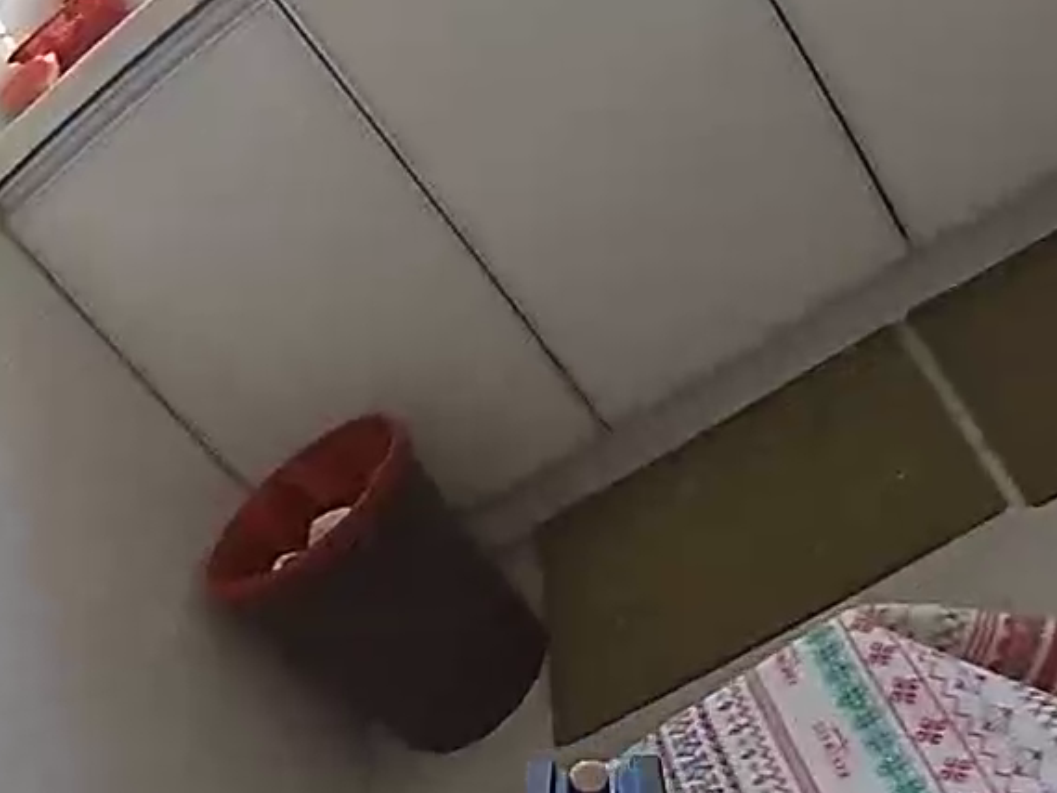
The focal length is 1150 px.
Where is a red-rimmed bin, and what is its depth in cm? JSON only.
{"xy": [381, 602], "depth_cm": 109.2}
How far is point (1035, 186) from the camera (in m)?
1.170
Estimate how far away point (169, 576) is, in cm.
110.6
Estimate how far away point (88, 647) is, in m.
0.950
